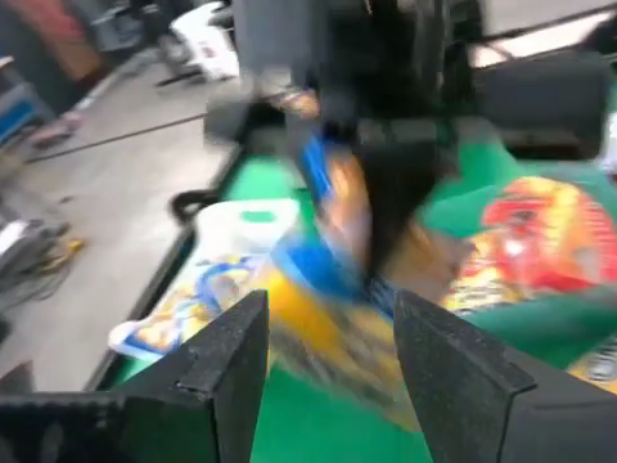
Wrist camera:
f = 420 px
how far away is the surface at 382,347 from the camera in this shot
roughly 0.19 m
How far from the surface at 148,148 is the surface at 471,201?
roughly 3.59 m
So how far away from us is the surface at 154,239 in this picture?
roughly 2.42 m
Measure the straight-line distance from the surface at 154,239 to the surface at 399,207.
roughly 2.42 m
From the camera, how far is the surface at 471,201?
roughly 0.36 m
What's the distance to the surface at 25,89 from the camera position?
roughly 4.54 m
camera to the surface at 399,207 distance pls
roughly 0.18 m
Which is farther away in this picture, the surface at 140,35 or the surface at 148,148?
the surface at 140,35
